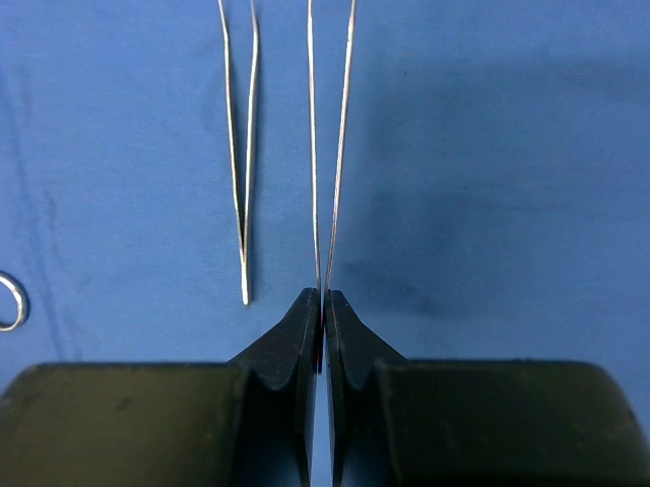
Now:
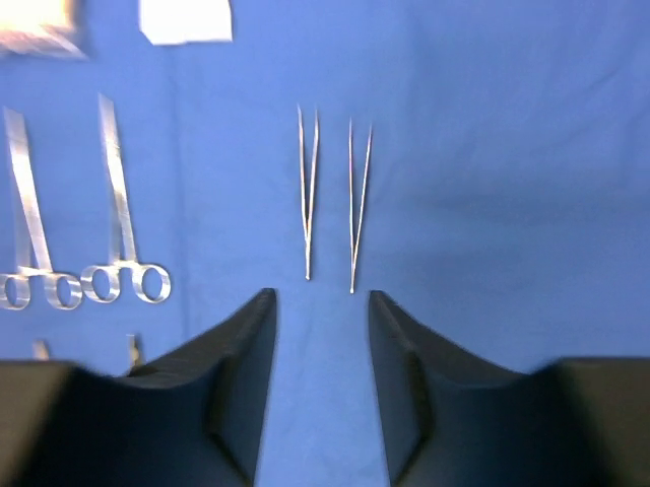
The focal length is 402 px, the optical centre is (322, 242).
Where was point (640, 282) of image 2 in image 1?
out of view
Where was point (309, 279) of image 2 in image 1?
[247, 303]
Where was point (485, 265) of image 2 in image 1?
[539, 287]
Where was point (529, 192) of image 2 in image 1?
[632, 168]
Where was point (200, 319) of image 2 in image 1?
[80, 355]
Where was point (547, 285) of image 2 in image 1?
[633, 319]
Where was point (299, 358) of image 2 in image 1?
hidden
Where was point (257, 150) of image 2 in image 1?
[144, 77]
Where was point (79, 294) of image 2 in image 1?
out of view
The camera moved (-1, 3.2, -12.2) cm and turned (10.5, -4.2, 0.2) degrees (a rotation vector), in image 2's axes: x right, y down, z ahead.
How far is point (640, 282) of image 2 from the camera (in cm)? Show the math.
Match in image 1: out of view, so can't triangulate
Depth ≈ 26.2 cm
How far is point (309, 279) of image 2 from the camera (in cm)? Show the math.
Match in image 1: (247, 303)
Lens distortion: small
Corrected for the turn = (247, 303) rotated by (-10.5, 4.2, -0.2) degrees = (275, 381)
Disparity in y = 381 - 279 = 102 px
Pixels from centre = 381 - 242 = 139 px
Depth = (focal length × move down - pixels from centre × move ahead) / disparity = (402 × 3.2 - 139 × (-12.2)) / 102 = (1286.4 - (-1695.8)) / 102 = 2982.2 / 102 = 29.2 cm
